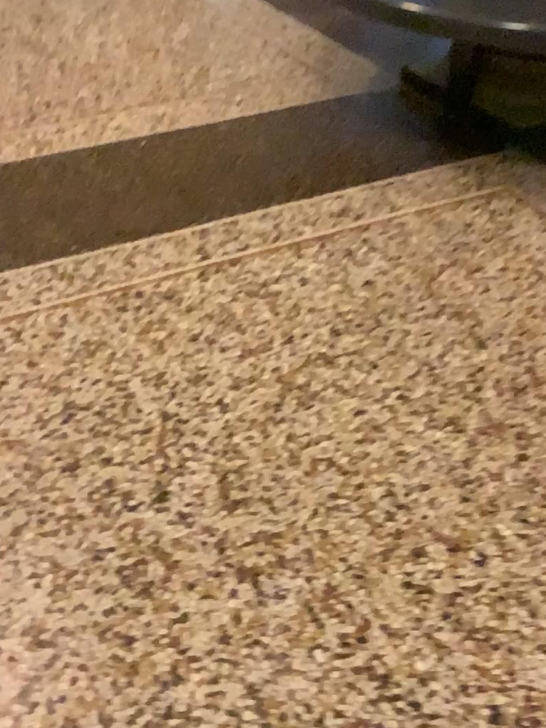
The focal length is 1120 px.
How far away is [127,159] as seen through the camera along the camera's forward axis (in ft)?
9.38

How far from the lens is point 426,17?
2649 millimetres

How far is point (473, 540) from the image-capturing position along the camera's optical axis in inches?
69.6

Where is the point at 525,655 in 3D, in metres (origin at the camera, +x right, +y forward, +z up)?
(0.36, 1.59, -0.41)

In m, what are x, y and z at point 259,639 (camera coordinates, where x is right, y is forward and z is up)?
(-0.02, 1.60, -0.39)

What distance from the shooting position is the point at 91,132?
9.83 ft

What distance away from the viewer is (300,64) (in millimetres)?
3436

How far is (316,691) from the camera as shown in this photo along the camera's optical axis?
5.02 ft

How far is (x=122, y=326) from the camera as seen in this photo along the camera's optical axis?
225 cm

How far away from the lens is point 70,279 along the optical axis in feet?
7.87

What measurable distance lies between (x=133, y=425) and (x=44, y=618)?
1.51 feet

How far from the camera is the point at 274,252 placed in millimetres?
2493

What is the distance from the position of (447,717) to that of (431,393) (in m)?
0.72

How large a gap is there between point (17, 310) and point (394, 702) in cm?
118

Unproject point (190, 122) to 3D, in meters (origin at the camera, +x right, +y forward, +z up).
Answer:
(-0.23, 3.06, 0.67)

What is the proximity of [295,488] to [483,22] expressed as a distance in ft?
4.35
